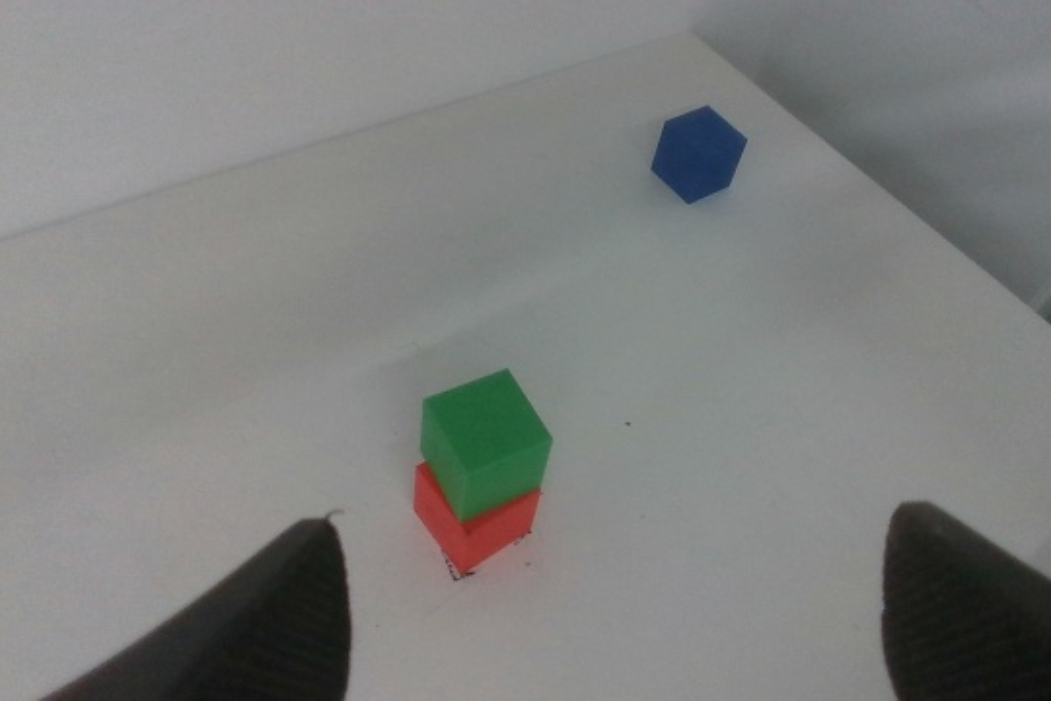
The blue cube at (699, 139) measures 7 cm across.
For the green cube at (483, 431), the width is 6 cm.
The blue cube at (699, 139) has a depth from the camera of 70 cm.
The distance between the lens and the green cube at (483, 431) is 43 cm.
